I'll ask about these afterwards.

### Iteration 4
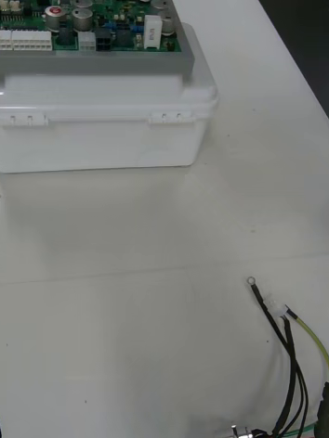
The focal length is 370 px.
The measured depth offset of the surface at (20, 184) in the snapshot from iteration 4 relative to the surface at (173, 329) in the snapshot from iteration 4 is 74 mm.

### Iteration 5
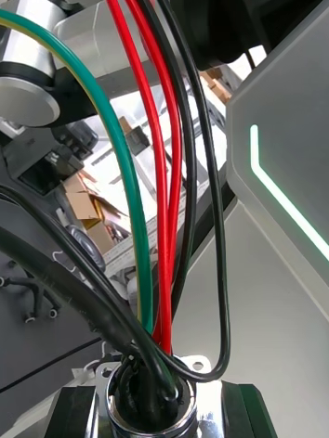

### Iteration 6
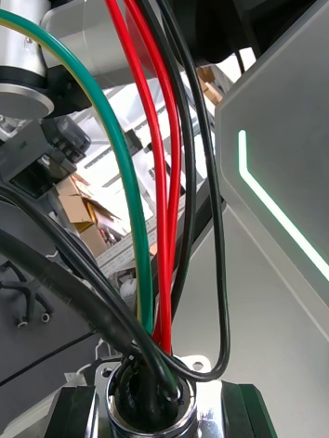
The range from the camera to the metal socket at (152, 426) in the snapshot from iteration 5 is 86 mm.
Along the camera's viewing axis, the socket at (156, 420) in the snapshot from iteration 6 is 87 mm out.

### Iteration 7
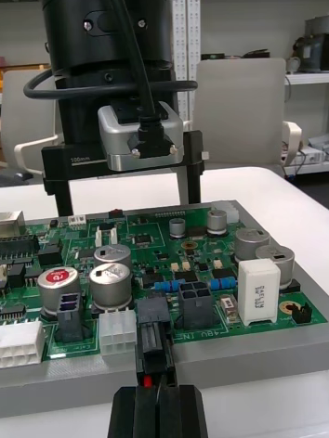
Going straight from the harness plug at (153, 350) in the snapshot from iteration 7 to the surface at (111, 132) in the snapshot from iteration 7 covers 108 mm.
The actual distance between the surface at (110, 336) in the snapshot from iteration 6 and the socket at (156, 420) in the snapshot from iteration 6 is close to 24 mm.
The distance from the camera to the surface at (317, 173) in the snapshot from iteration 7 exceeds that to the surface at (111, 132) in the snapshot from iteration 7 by 2727 mm.
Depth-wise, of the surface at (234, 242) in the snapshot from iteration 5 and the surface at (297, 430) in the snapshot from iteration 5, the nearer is the surface at (297, 430) in the snapshot from iteration 5.
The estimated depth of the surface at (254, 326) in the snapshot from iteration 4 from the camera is 355 mm.
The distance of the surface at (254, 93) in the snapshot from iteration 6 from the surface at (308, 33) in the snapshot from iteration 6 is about 35 mm.
